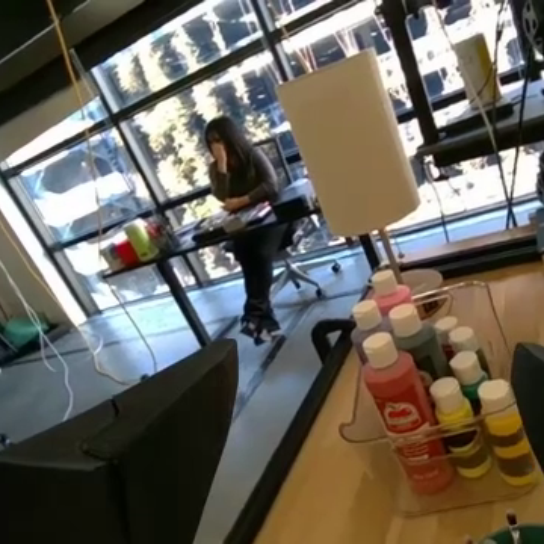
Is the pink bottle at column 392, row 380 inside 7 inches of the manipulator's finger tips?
no
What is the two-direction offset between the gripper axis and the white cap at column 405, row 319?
right by 2.5 inches; down by 5.6 inches
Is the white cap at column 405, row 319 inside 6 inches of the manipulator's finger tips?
no
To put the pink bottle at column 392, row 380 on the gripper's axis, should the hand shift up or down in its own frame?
down
